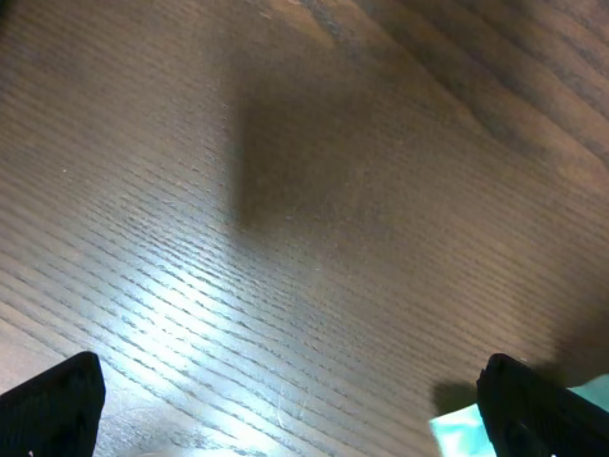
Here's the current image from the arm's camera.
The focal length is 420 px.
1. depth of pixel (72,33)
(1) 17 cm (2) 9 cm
1
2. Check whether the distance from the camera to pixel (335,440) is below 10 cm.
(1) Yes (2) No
2
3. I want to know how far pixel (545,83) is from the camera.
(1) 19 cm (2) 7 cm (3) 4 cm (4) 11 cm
1
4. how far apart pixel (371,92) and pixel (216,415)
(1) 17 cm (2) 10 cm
1
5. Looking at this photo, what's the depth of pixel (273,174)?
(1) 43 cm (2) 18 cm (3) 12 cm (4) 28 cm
2
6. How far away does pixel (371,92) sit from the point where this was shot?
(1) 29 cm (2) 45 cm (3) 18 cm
3
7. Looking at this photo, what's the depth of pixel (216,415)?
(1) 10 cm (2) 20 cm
2
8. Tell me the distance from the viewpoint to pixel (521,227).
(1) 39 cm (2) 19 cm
2
